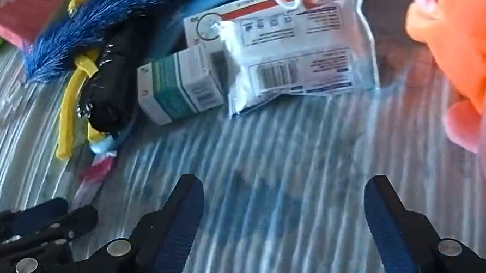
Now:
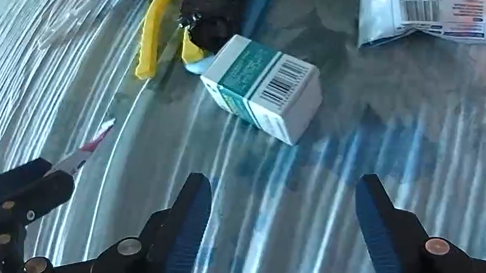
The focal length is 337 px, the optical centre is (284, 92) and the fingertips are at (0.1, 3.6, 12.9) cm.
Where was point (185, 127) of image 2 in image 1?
[95, 202]
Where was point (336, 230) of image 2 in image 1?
out of view
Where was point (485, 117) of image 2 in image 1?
[352, 168]
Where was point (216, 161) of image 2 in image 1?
[119, 228]
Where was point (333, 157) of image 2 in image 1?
[206, 220]
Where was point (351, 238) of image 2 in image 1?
out of view
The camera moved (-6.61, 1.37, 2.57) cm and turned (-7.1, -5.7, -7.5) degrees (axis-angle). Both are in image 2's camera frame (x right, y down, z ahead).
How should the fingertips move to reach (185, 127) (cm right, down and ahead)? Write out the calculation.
Match in image 1: (95, 202)
Lens distortion: too large to triangulate
Depth ≈ 21.8 cm
Right of the camera ≈ -6.6 cm
Down from the camera ≈ 2.4 cm
Offset = (right, down, depth) − fingertips = (-6.6, 2.4, 21.8) − (0.1, 3.6, 12.9) = (-6.7, -1.2, 8.9) cm
Would the fingertips close on that exact spot? no
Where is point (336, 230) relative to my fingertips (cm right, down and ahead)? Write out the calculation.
Match in image 1: out of view, so can't triangulate
Depth ≈ 16.8 cm
Right of the camera ≈ 2.8 cm
Down from the camera ≈ 7.4 cm
Offset = (right, down, depth) − fingertips = (2.8, 7.4, 16.8) − (0.1, 3.6, 12.9) = (2.7, 3.8, 3.9) cm
Would the fingertips close on that exact spot? no
